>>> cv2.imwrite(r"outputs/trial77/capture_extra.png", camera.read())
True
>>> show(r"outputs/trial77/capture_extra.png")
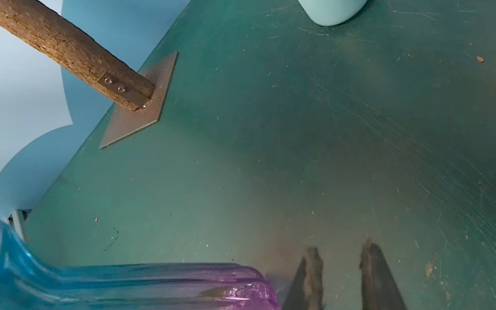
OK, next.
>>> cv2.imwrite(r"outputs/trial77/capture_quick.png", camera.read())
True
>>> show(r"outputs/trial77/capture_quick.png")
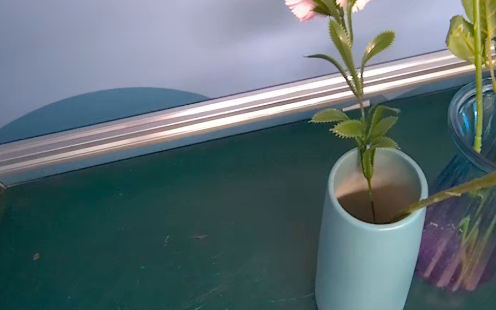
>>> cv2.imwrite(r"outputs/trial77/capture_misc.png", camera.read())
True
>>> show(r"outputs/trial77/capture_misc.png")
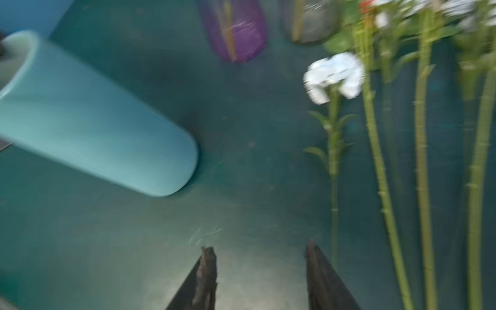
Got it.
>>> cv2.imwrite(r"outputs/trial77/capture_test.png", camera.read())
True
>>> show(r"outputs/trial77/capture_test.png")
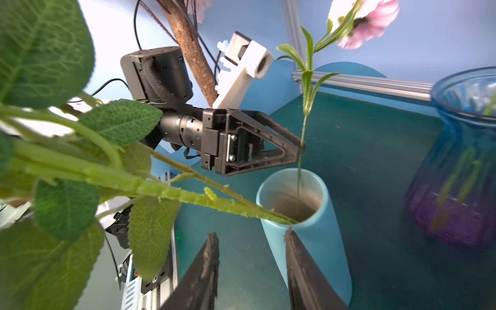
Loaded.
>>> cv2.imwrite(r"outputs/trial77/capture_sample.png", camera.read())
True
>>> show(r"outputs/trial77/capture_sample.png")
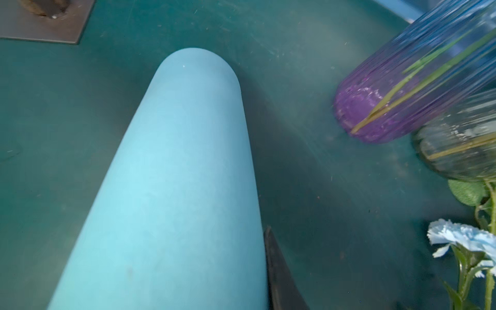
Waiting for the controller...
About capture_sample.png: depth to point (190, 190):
64 mm
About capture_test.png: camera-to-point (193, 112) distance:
228 mm
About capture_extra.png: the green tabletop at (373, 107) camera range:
339 mm
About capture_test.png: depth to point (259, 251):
366 mm
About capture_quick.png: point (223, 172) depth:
542 mm
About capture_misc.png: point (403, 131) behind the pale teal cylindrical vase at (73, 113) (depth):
93 mm
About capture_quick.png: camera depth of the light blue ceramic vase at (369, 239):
269 mm
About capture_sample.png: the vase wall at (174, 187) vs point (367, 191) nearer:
the vase wall at (174, 187)
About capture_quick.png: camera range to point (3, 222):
562 mm
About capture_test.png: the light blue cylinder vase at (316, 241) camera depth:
162 mm
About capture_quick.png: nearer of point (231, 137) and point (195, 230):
point (195, 230)
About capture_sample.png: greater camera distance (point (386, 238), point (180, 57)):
point (386, 238)
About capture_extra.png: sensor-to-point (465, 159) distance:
258 mm
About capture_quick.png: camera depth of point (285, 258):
452 mm
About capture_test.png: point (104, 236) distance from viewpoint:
90 mm
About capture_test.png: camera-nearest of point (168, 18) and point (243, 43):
point (243, 43)
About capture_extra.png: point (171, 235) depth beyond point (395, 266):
197 mm
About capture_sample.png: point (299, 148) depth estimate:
254 mm
